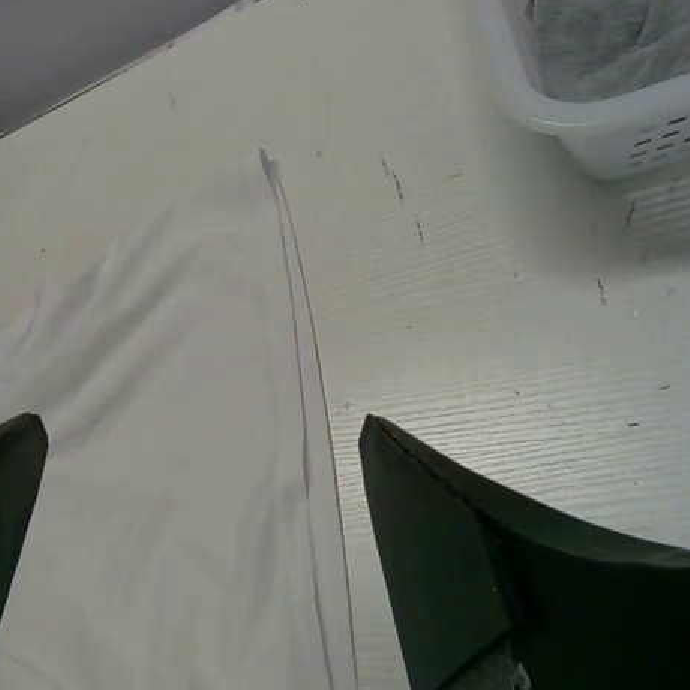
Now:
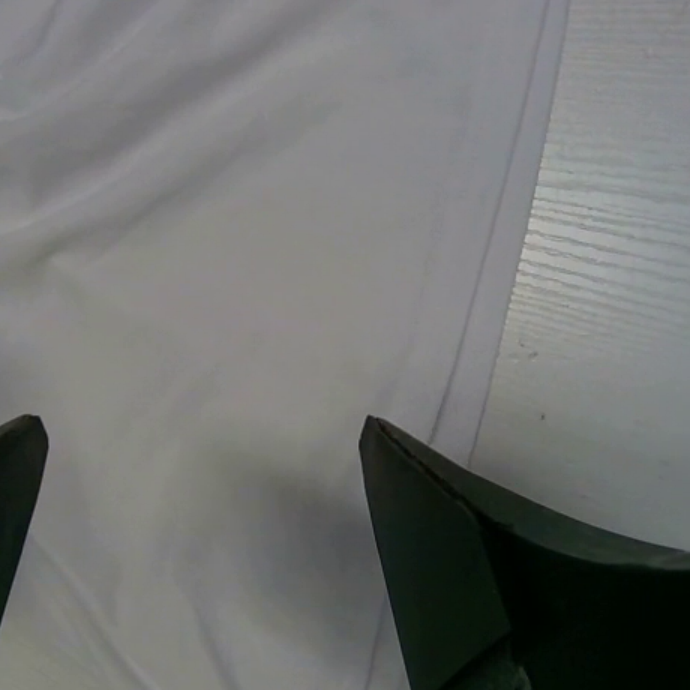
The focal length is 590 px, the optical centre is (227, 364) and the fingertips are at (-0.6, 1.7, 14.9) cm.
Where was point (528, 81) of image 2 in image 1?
[287, 273]
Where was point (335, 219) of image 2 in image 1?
[212, 379]
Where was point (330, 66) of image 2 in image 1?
[189, 299]
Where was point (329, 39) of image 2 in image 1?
[186, 286]
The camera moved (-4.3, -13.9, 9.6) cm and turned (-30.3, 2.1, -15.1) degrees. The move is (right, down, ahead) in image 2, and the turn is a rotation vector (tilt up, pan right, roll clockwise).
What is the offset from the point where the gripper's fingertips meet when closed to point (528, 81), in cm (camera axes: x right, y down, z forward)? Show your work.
Match in image 1: (287, 273)
Lens distortion: small
With the camera's turn undone = (287, 273) rotated by (30.3, -2.1, 15.1) degrees = (354, -85)
Shift in x = 354 - 528 = -174 px
Pixels from centre = 354 - 227 = 127 px
Depth = (focal length × move right - pixels from centre × move ahead) / shift = (590 × (-4.3) - 127 × 9.6) / (-174) = (-2537 - 1219.2) / (-174) = -3756.2 / (-174) = 21.6 cm
Right of the camera ≈ 11.2 cm
Down from the camera ≈ -10.5 cm
From the fingertips = (right, down, depth) - fingertips = (11.2, -10.5, 21.6) - (-0.6, 1.7, 14.9) = (11.8, -12.2, 6.7) cm
Is that point where the fingertips would close? no
